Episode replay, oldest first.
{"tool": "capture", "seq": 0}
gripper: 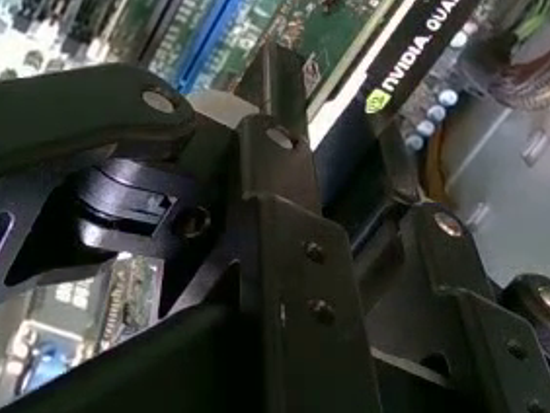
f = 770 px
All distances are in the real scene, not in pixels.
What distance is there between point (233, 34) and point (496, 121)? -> Best guess: 11.8 centimeters.
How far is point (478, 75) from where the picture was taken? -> 27.7 centimeters, roughly.
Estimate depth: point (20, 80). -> 9.6 centimeters or so.
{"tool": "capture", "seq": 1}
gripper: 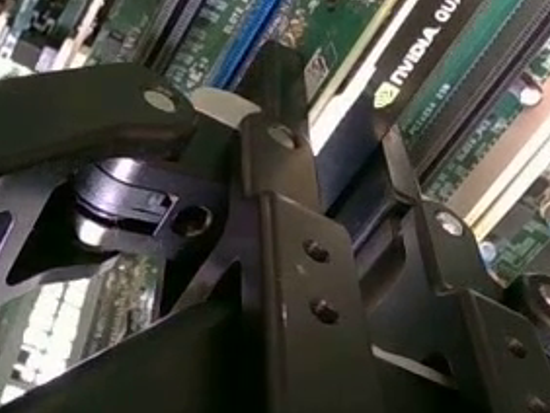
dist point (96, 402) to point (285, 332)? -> Just about 1.9 centimeters.
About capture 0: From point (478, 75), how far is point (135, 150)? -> That's roughly 20.2 centimeters.
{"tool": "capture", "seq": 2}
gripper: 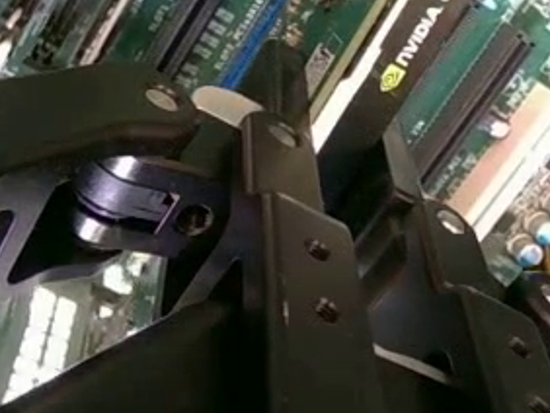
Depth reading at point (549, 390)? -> 8.9 centimeters.
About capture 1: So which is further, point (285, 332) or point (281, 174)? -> Point (281, 174) is more distant.
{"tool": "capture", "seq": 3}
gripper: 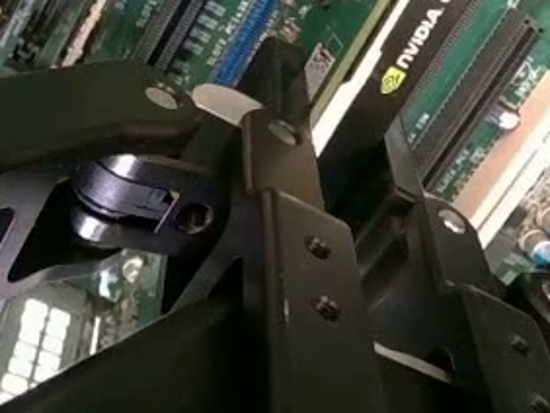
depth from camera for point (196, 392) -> It's roughly 7.4 centimeters from the lens.
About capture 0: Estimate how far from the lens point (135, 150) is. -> About 10.2 centimeters.
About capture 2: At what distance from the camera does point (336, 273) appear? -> 9.0 centimeters from the camera.
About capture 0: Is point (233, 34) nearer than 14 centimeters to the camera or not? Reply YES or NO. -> NO
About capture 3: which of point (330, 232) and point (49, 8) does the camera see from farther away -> The more distant is point (49, 8).
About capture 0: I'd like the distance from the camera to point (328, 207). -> Maybe 13.9 centimeters.
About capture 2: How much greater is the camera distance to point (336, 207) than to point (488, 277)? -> It's 2.3 centimeters farther away.
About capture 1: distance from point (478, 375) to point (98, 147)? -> ~5.3 centimeters
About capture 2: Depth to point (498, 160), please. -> Close to 22.3 centimeters.
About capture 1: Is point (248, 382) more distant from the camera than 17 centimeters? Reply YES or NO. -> NO
